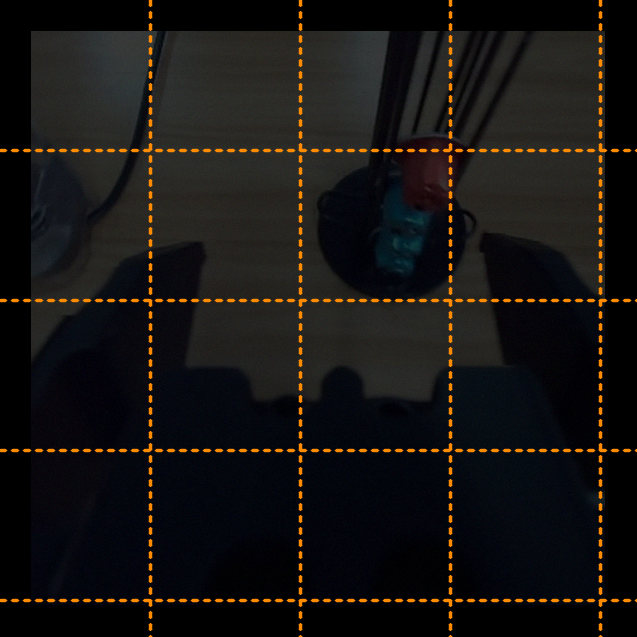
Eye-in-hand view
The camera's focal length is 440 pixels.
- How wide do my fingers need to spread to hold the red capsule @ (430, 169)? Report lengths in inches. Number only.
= 1.1
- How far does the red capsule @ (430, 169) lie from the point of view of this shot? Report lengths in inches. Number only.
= 7.7
